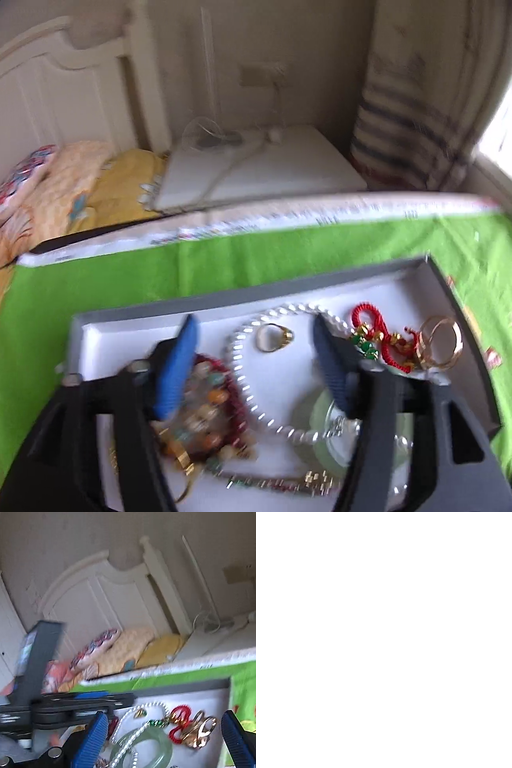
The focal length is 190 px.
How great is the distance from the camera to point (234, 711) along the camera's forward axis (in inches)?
7.35

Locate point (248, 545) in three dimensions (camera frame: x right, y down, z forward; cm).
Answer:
(51.5, -46.3, 68.1)

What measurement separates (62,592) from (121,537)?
65.6 centimetres

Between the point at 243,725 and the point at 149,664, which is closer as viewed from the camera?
the point at 243,725

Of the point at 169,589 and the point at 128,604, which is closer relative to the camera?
the point at 169,589

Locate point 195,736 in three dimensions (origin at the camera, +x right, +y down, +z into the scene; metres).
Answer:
(0.068, 0.099, 0.172)

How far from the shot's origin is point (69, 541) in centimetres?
125.4

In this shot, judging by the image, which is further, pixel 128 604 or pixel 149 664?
pixel 128 604

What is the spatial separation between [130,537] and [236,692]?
1.034 metres

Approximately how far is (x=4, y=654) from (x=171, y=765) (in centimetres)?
238.1

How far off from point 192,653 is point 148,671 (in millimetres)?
374

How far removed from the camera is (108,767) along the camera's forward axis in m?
0.193

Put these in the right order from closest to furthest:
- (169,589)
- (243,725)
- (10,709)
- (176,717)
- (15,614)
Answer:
(10,709)
(243,725)
(176,717)
(169,589)
(15,614)

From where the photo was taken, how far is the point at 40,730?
0.151 meters

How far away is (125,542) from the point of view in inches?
40.59

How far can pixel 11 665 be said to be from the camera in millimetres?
2013

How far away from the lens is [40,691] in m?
0.166

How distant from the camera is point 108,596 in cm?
121.5

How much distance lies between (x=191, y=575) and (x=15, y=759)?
0.988m

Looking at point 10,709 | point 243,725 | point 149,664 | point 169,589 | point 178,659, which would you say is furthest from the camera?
point 169,589

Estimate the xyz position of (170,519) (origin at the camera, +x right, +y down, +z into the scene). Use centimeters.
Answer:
(18.3, -62.3, 83.1)

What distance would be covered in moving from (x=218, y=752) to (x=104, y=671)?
771 millimetres

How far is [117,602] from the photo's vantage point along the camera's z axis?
119.9 centimetres
